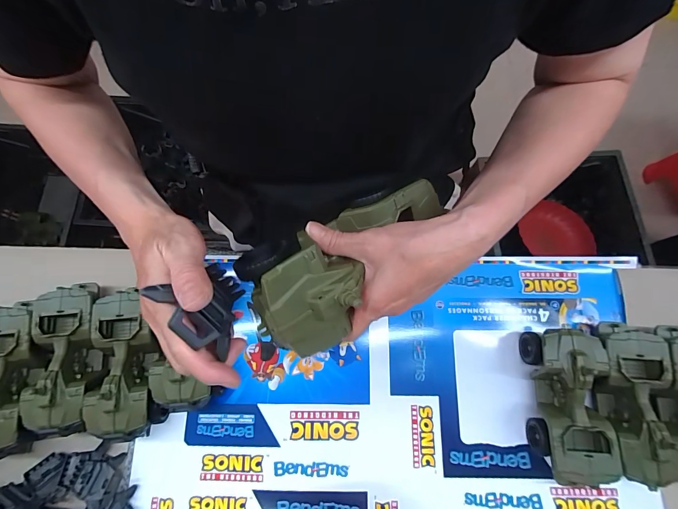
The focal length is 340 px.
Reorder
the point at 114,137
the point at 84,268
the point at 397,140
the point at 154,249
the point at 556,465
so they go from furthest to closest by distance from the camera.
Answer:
1. the point at 84,268
2. the point at 556,465
3. the point at 114,137
4. the point at 397,140
5. the point at 154,249

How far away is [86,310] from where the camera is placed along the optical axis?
0.446 metres

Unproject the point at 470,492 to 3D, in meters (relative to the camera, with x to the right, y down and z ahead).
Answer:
(0.175, 0.316, 0.448)

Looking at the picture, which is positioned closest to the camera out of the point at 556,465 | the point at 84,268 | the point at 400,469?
the point at 556,465

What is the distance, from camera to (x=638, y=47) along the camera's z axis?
254 millimetres

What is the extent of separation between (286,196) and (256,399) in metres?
0.321

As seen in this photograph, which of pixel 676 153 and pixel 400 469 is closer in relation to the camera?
pixel 400 469

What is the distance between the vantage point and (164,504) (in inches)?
17.57

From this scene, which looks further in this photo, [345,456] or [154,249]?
[345,456]

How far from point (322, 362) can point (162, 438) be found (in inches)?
9.46

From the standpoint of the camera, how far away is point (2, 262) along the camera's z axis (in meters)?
0.911

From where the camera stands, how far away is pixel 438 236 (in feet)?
0.739

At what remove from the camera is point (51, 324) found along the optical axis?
0.454 meters

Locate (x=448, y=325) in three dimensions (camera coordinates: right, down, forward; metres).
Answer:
(0.164, 0.106, 0.506)

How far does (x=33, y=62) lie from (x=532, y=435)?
2.104 feet

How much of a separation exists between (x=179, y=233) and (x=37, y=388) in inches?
13.65

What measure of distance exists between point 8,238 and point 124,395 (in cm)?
113.1

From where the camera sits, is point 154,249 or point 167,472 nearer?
point 154,249

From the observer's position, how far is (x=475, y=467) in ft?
1.502

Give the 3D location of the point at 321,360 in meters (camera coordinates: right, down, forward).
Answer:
(-0.025, 0.155, 0.493)

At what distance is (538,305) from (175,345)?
0.502 metres

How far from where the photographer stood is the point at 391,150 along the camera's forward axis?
0.257 metres

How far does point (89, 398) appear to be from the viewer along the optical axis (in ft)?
1.374
